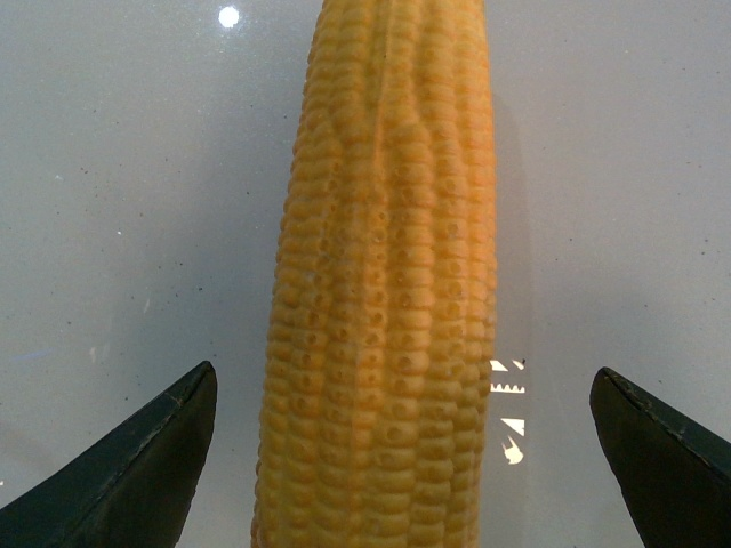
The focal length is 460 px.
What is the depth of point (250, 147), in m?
0.136
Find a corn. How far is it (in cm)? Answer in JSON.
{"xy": [379, 343], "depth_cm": 8.0}
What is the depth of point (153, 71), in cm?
14.0
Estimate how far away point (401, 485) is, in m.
0.078
